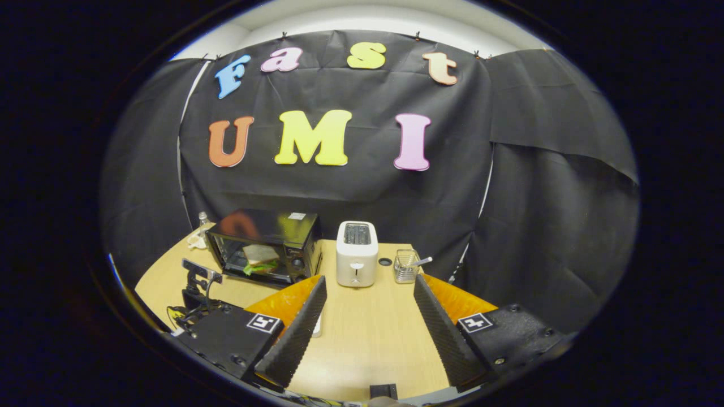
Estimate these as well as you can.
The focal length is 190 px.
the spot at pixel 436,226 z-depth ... 85.7 centimetres
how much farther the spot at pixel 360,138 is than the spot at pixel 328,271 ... 19.7 centimetres
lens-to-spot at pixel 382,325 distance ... 35.7 centimetres
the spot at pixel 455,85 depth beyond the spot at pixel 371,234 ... 8.9 centimetres
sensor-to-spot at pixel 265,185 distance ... 80.0 centimetres
